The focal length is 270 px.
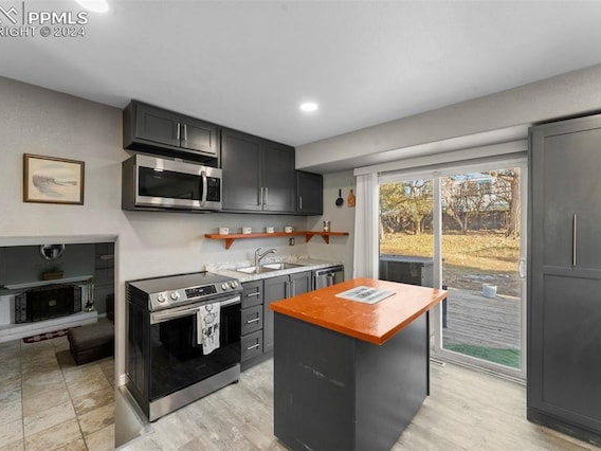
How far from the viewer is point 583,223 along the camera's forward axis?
1.88 meters

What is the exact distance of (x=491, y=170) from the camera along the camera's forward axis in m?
2.72

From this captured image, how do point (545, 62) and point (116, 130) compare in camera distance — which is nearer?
point (545, 62)

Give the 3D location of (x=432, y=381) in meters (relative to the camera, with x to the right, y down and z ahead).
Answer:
(1.23, 1.46, 2.57)

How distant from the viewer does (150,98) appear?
7.27 ft

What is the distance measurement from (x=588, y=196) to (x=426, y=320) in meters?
1.37

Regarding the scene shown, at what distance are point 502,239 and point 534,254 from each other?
691 millimetres

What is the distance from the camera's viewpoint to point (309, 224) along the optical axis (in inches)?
169

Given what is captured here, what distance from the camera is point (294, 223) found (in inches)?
164

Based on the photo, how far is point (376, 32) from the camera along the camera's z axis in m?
1.49

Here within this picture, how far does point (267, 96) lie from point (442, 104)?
5.00 ft

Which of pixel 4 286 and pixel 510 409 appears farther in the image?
pixel 4 286

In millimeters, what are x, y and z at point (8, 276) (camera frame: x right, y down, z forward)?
(-4518, 794, 4091)

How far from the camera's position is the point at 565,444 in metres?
1.85

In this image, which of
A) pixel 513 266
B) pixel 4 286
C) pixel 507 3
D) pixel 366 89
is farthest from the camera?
pixel 4 286

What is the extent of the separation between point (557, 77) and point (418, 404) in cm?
260

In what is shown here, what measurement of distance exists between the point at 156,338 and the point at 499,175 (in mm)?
3378

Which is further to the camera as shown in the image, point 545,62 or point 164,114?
point 164,114

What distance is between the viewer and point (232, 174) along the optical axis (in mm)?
2990

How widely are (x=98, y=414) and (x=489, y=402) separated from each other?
10.6ft

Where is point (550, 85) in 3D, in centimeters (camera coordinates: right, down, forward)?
(178, -100, 199)

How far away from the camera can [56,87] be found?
203 cm

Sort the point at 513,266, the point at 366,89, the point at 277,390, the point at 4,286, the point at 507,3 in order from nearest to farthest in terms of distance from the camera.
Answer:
the point at 507,3, the point at 277,390, the point at 366,89, the point at 513,266, the point at 4,286
